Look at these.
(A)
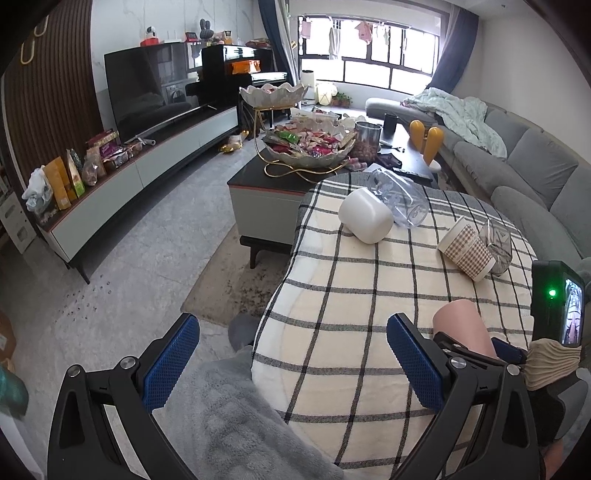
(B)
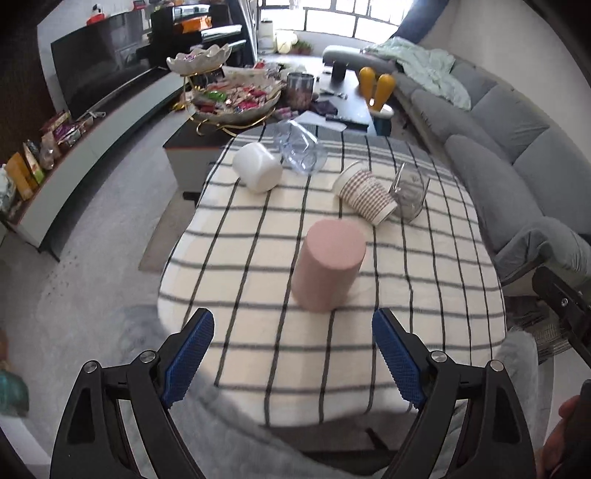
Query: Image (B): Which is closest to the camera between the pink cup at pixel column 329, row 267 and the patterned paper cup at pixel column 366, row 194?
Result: the pink cup
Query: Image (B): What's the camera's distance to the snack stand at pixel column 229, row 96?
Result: 58.3 cm
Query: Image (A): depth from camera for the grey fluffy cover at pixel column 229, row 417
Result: 14.6 cm
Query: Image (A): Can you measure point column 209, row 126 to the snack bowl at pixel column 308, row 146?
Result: 143.7 cm
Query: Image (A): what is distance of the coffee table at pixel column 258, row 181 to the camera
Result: 65.7 cm
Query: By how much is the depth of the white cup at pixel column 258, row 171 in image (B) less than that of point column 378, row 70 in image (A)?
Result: 284.5 cm
